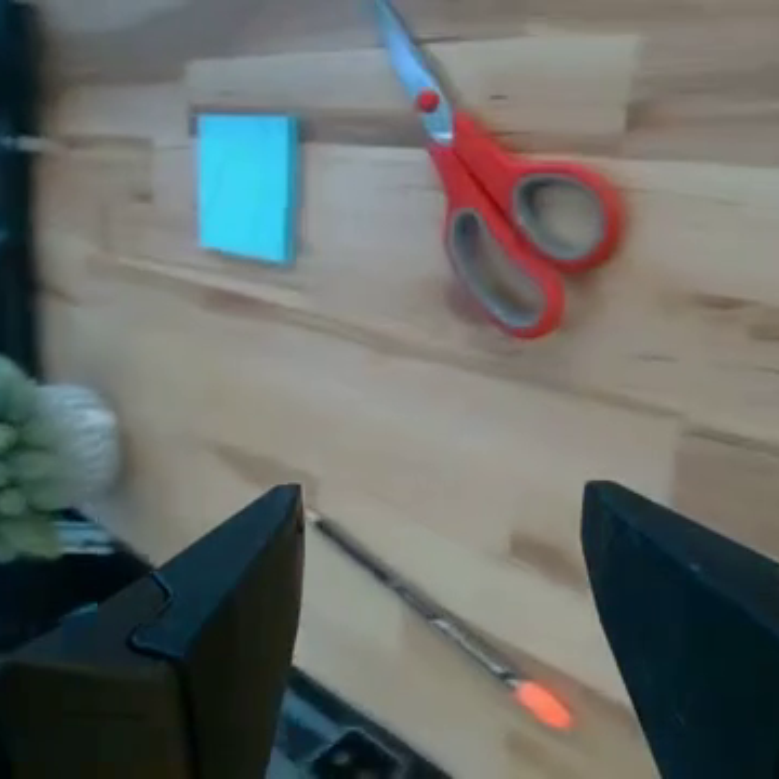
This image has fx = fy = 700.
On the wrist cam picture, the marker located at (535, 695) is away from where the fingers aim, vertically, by seven inches down.
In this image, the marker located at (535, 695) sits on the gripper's right.
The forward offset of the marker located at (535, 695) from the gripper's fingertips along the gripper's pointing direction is six inches.
